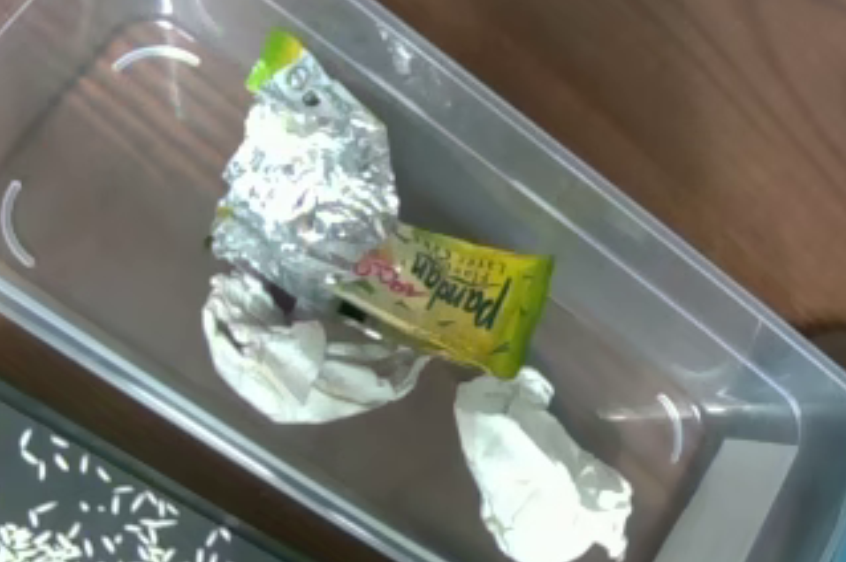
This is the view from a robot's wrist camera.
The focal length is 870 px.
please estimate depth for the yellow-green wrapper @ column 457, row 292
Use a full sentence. From the lens, the yellow-green wrapper @ column 457, row 292 is about 32.2 centimetres away.
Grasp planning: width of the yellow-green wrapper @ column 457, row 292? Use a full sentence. In reality, the yellow-green wrapper @ column 457, row 292 is 6.7 centimetres wide.
